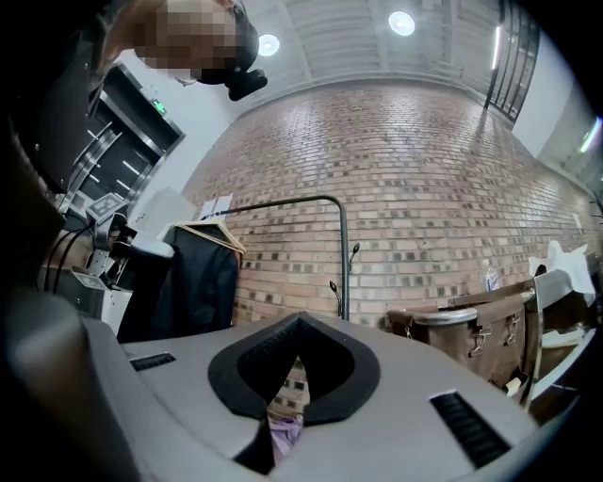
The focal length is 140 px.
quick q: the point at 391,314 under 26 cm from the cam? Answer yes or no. no
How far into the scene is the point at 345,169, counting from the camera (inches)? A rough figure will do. 39 in
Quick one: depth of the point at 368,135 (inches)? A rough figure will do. 44 in
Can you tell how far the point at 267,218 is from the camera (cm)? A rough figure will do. 102 cm
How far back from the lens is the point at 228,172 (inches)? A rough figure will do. 62 in
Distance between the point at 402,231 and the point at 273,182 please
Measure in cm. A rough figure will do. 105 cm
